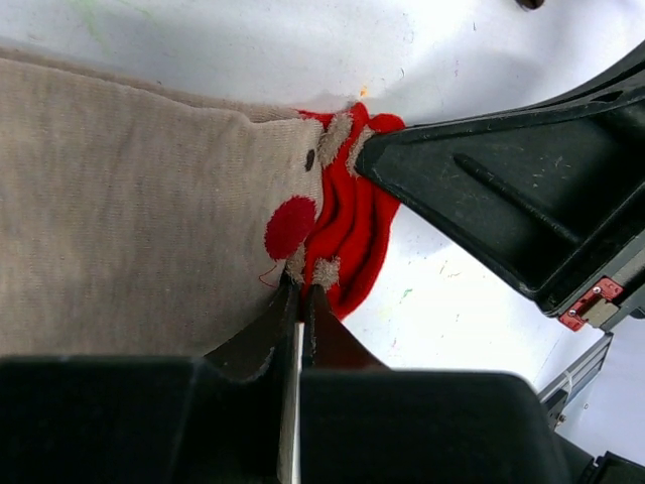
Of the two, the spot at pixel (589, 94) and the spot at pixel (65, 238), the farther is the spot at pixel (589, 94).
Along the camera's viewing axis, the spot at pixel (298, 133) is 126 millimeters out.
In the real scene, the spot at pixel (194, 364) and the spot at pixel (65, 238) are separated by 82 millimeters, point to point.
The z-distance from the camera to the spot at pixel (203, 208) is 115 millimeters.
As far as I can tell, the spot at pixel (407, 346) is 232 millimeters from the camera.
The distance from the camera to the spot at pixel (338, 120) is 136 millimeters.
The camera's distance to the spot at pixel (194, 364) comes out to 35 millimeters.
